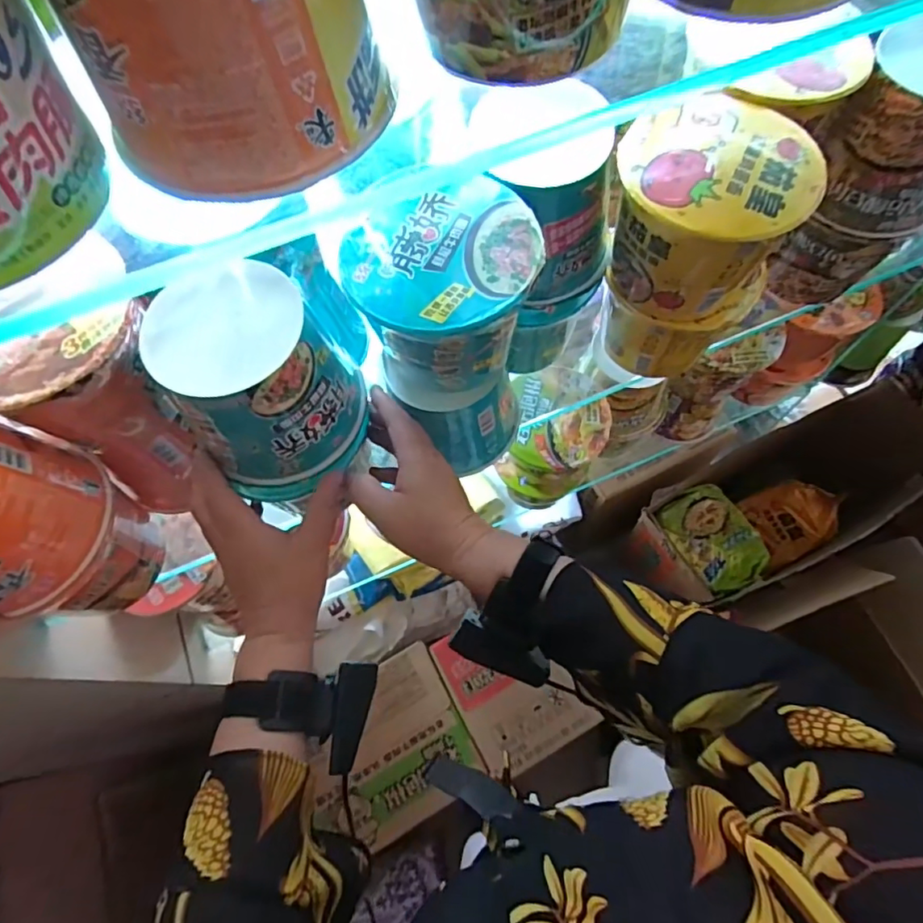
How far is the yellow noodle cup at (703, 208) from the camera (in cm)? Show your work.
Endpoints: (700, 93), (699, 319)
Real span ~ 17.2 cm
Apparent span = sqrt((700 - 699)**2 + (319 - 93)**2) = 226 px
Focal length ~ 550 px
Distance from the camera = focal length * real span / apparent span = 550 * 17.2 / 226 = 41.9 cm
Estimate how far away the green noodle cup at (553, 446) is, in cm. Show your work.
Endpoints: (550, 366), (550, 506)
Real span ~ 17.9 cm
Apparent span = 506 - 366 = 140 px
Distance from the camera = focal length * real span / apparent span = 550 * 17.9 / 140 = 70.3 cm
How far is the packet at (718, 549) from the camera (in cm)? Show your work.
Endpoints: (679, 496), (753, 584)
Real span ~ 19.1 cm
Apparent span = sqrt((753 - 679)**2 + (584 - 496)**2) = 115 px
Distance from the camera = focal length * real span / apparent span = 550 * 19.1 / 115 = 91.3 cm
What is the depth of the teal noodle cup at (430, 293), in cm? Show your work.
Endpoints: (389, 207), (481, 399)
Real span ~ 16.0 cm
Apparent span = sqrt((481 - 389)**2 + (399 - 207)**2) = 213 px
Distance from the camera = focal length * real span / apparent span = 550 * 16.0 / 213 = 41.3 cm
